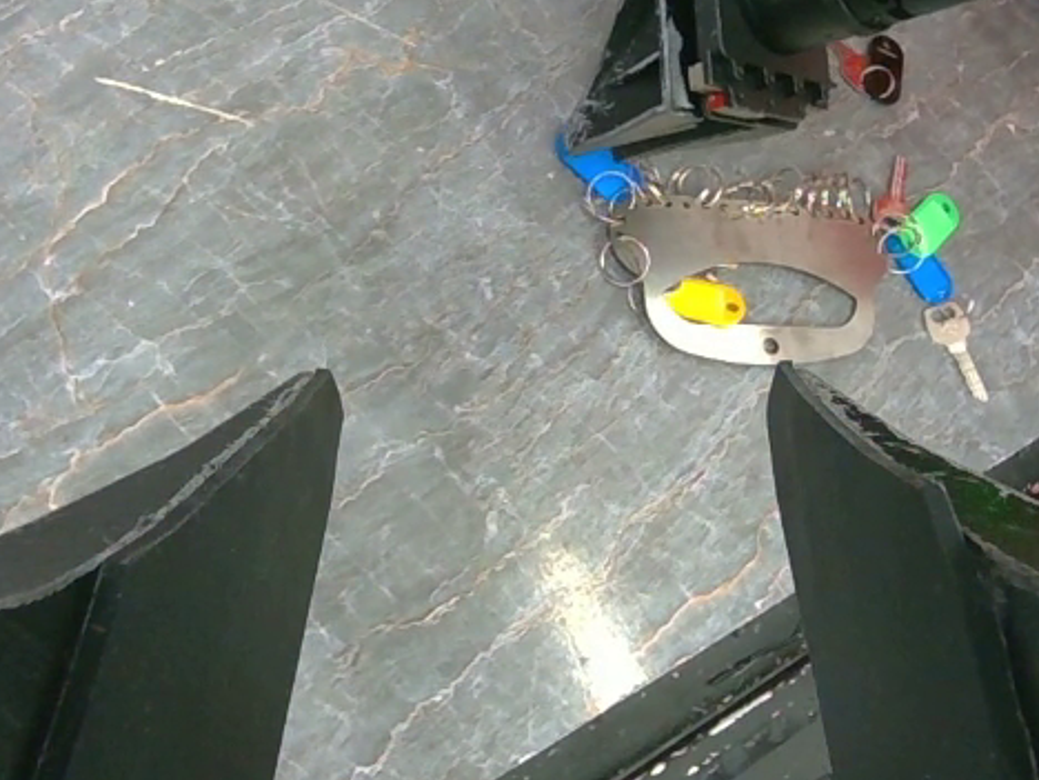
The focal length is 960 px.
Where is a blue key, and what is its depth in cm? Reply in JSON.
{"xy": [933, 283], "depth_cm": 49.1}
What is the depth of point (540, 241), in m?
0.446
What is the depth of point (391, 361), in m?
0.406
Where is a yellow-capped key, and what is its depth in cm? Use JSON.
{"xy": [704, 298], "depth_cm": 44.9}
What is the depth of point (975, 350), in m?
0.488
